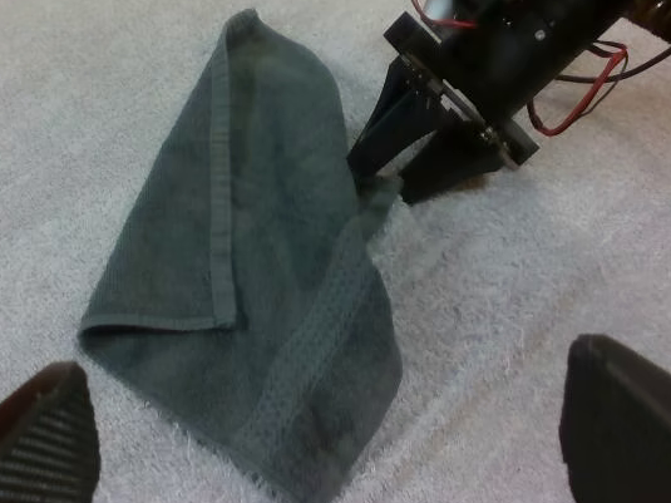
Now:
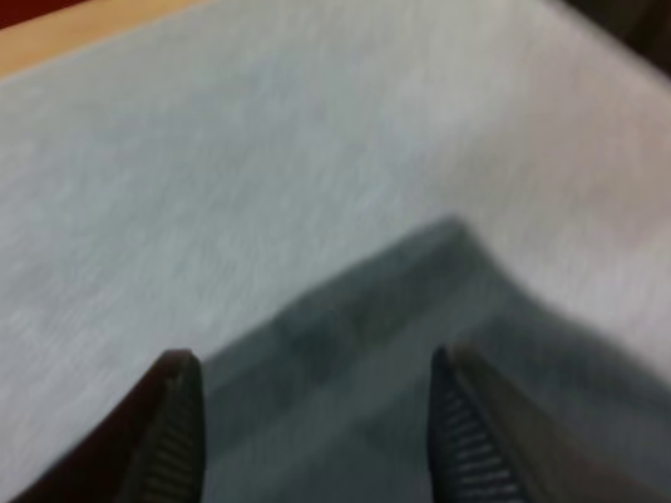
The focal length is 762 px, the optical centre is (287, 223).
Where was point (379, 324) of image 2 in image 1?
[202, 137]
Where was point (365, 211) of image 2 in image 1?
[200, 66]
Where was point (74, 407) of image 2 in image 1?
out of view
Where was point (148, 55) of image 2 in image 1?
out of view
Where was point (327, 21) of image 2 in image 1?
out of view
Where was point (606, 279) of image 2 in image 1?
hidden
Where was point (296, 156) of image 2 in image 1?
[149, 34]
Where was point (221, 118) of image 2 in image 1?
[91, 14]
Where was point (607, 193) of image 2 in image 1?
hidden
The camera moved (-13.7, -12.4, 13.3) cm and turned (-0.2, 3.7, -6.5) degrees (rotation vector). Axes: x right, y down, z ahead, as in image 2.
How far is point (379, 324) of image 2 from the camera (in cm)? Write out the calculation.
In image 1: (202, 137)
Lens distortion: small
Corrected for the turn = (202, 137) rotated by (0.2, -3.7, 6.5) degrees = (162, 122)
Disparity in x = 162 - 379 = -217 px
Pixels from centre = 162 - 287 = -125 px
Depth = (focal length * move right - pixels from centre * move ahead) / disparity = (762 * (-13.7) - (-125) * 13.3) / (-217) = (-10439.4 - (-1662.5)) / (-217) = -8776.9 / (-217) = 40.4 cm
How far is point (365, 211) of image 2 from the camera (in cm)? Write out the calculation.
In image 1: (200, 66)
Lens distortion: small
Corrected for the turn = (200, 66) rotated by (0.2, -3.7, 6.5) degrees = (168, 50)
Disparity in x = 168 - 365 = -197 px
Pixels from centre = 168 - 287 = -119 px
Depth = (focal length * move right - pixels from centre * move ahead) / disparity = (762 * (-13.7) - (-119) * 13.3) / (-197) = (-10439.4 - (-1582.7)) / (-197) = -8856.7 / (-197) = 45.0 cm
